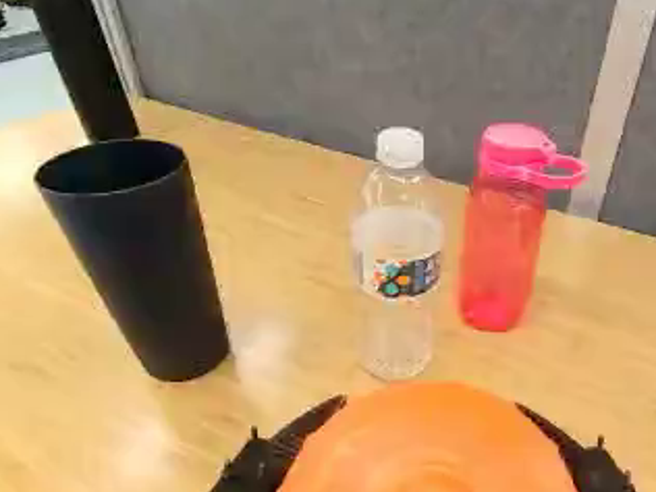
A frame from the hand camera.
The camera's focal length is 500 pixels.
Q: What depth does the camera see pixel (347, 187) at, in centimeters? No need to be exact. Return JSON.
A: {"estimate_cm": 71}
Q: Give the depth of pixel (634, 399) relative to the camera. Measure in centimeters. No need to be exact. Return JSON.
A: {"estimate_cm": 35}
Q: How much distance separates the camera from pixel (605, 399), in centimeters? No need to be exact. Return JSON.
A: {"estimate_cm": 35}
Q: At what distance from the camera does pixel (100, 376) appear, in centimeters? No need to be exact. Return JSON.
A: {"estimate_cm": 44}
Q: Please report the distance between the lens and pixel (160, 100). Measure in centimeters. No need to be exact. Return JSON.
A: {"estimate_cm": 106}
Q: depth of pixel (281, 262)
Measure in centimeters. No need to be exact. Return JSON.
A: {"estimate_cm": 56}
